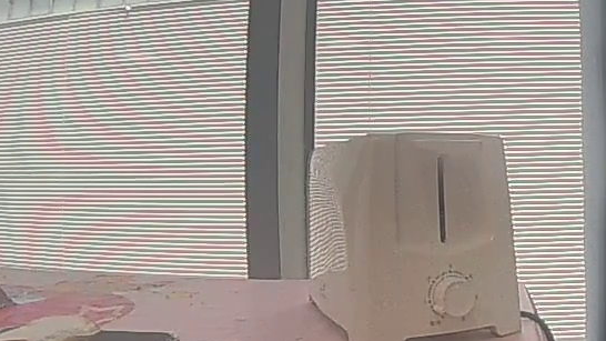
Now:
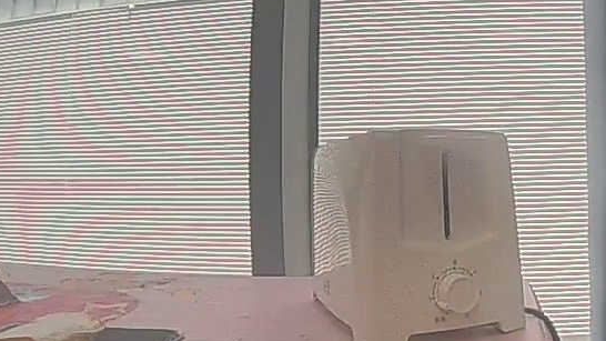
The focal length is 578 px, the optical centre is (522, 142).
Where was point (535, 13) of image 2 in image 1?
[531, 16]
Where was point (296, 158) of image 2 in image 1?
[292, 161]
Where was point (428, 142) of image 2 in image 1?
[424, 146]
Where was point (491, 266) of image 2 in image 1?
[486, 269]
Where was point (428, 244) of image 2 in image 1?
[424, 248]
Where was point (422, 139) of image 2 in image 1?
[417, 143]
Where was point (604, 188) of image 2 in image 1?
[600, 191]
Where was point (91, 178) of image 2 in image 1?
[87, 180]
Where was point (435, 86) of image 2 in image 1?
[432, 89]
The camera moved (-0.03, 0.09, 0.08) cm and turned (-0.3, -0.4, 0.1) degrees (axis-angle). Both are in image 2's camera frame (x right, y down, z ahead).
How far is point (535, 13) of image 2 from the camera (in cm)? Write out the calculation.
Match in image 1: (531, 16)
Lens distortion: small
With the camera's turn undone = (531, 16) rotated by (0.3, 0.4, -0.1) degrees = (535, 13)
Disparity in x = 535 - 535 = 0 px, too small to triangulate
Estimated depth ≈ 106.2 cm
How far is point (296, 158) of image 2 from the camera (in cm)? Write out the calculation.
Match in image 1: (292, 161)
Lens distortion: too large to triangulate
Estimated depth ≈ 102.0 cm
